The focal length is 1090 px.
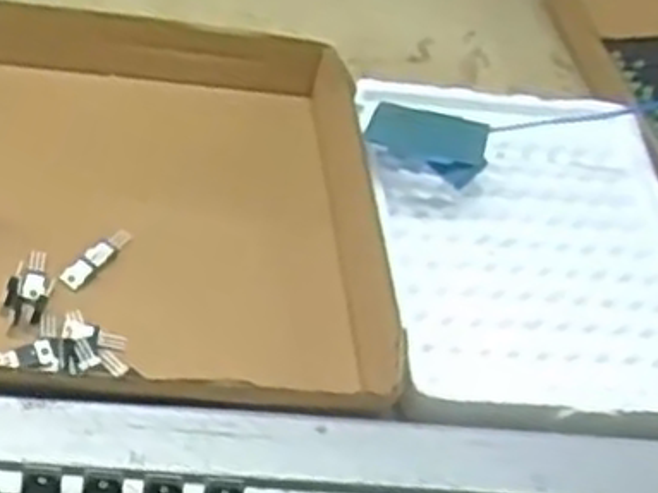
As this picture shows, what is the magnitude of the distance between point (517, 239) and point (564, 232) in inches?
1.04

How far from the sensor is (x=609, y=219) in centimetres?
60.5

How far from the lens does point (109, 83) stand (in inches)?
23.04

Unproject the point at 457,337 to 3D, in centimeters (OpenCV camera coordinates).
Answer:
(5.6, 4.2, 52.2)

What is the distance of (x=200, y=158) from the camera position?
58.4 centimetres

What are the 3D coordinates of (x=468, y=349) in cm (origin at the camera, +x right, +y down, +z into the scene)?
(6.0, 4.8, 51.9)

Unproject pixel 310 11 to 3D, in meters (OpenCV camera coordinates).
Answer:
(-0.014, -0.139, 0.678)

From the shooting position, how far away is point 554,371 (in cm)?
52.3

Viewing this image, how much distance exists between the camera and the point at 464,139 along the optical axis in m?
0.565

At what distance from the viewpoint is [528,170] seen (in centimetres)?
61.0

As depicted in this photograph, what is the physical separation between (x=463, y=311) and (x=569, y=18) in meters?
0.243

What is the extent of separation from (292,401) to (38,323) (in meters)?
0.115

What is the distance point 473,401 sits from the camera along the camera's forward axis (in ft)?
1.612

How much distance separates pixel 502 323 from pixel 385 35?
8.71 inches

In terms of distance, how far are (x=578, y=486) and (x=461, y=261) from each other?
0.131 meters

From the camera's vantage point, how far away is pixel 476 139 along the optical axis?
56.4 cm

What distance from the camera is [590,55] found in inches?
26.53

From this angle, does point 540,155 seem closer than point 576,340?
No

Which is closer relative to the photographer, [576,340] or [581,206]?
[576,340]

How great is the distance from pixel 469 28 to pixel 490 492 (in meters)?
0.338
